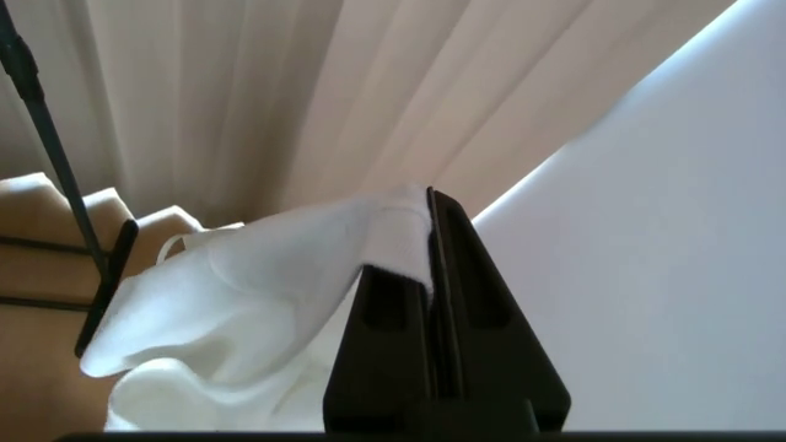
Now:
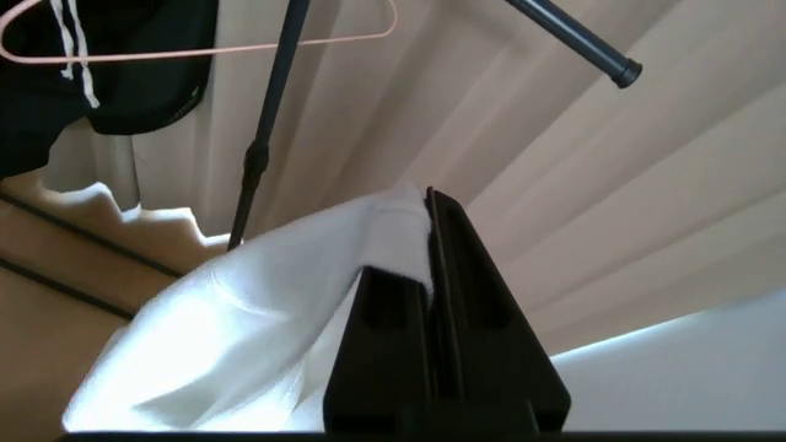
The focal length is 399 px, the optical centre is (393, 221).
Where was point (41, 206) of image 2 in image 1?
out of view
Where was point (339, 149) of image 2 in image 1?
[164, 54]
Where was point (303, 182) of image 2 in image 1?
[142, 104]
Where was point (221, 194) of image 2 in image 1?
[62, 143]
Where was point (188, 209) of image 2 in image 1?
[42, 173]
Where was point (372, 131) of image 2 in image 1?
[188, 22]
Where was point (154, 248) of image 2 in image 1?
[13, 224]
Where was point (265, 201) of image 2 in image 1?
[111, 138]
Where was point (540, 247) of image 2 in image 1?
[408, 115]
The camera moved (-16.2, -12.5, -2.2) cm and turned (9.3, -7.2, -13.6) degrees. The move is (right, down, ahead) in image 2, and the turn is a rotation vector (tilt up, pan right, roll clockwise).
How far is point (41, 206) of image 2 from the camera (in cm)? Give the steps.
In image 1: out of view, so can't triangulate
Estimated depth ≈ 116.5 cm
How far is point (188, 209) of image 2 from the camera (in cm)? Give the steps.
In image 1: (42, 173)
Lens distortion: too large to triangulate
Estimated depth ≈ 130.9 cm
